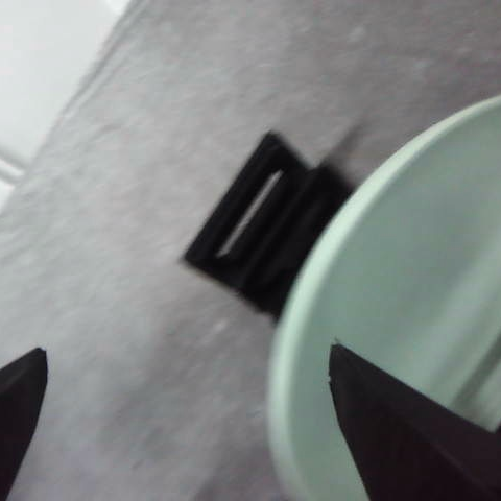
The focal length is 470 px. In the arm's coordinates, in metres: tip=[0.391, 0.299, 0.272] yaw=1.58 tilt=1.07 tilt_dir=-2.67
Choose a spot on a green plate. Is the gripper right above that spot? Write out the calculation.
Green plate: at (405, 281)
Going straight down, the gripper lands at: (300, 404)
Error right in the picture ≈ 0.034 m
Error up in the picture ≈ 0.052 m
Picture right, in the arm's axes = (cos(yaw), sin(yaw)) = (cos(1.58), sin(1.58)) = (-0.009, 1.000)
Picture up, in the arm's axes = (-sin(yaw), cos(yaw)) = (-1.000, -0.009)
Move = error right × picture right + error up × picture up = 0.034 × (-0.009, 1.000) + 0.052 × (-1.000, -0.009) = (-0.052, 0.034) m
Target = tip + move = (0.391, 0.299) + (-0.052, 0.034) = (0.339, 0.333) m
Length of the move = √((-0.052)² + 0.034²) = 0.062 m
Lined up (within 0.02 m)? 0.062 ≥ 0.02, so no
